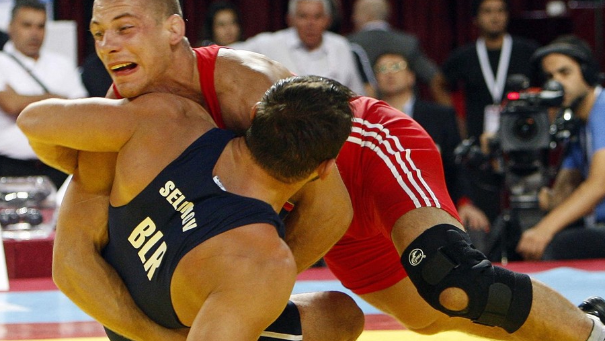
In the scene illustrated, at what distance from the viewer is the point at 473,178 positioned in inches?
545

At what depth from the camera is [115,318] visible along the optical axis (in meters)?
5.28

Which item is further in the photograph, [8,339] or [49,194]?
[49,194]

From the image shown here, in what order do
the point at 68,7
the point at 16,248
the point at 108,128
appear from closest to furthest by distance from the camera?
the point at 108,128
the point at 16,248
the point at 68,7

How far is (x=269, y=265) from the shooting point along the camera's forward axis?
15.3 feet

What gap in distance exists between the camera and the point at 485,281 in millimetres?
5622

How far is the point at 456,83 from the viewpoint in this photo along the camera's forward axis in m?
14.9

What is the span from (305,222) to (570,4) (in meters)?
10.7

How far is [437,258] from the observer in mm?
5638

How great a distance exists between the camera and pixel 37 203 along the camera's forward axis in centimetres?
1178

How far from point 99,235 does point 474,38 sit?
13.9 meters

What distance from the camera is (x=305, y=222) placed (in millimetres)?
5485

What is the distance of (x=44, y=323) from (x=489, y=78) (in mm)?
6179

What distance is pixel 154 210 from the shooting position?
498cm

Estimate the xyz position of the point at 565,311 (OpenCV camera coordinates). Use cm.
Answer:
(64, 34, 584)

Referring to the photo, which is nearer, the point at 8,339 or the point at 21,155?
the point at 8,339

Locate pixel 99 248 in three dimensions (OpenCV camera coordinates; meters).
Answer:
(-0.46, 0.18, 5.55)

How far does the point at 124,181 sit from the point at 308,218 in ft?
1.86

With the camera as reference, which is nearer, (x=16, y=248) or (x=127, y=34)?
(x=127, y=34)

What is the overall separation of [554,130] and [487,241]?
3.19 ft

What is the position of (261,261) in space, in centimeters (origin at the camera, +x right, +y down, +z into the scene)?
(-8, 17, 466)

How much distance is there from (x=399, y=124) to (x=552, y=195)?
5.55 metres

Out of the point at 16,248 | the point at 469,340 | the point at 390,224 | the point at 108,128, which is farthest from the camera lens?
the point at 16,248
